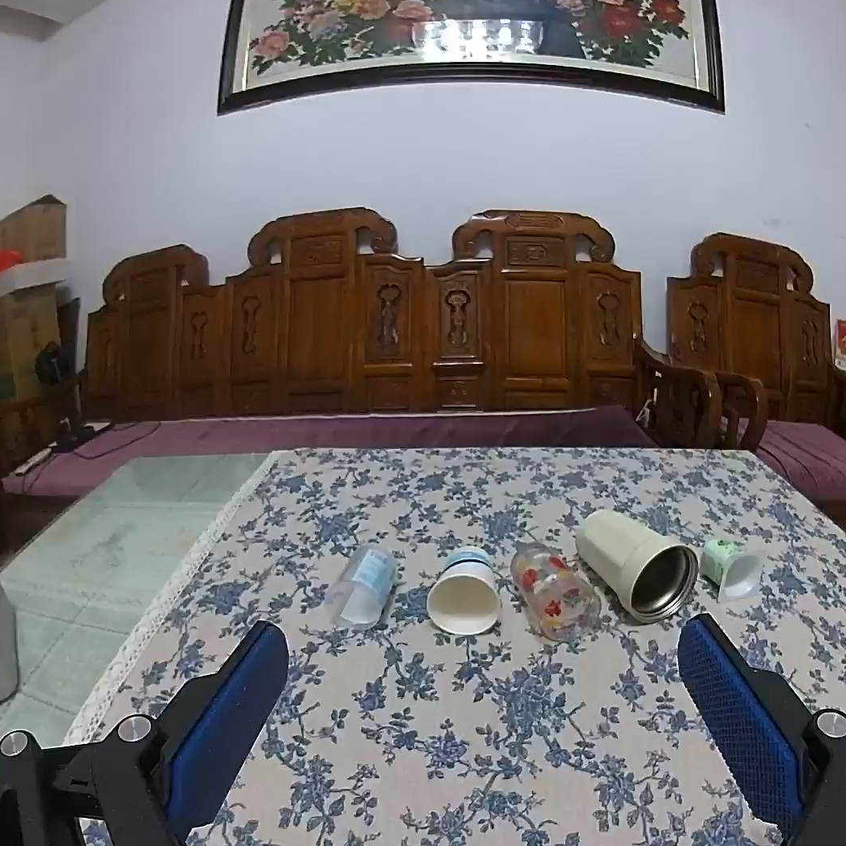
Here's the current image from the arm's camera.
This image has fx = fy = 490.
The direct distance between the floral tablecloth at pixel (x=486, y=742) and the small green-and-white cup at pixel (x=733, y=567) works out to 338 mm.
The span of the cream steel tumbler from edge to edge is 75 mm.
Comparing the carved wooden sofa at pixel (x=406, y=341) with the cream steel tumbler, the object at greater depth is the carved wooden sofa.
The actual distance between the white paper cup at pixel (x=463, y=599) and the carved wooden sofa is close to 1214 mm.
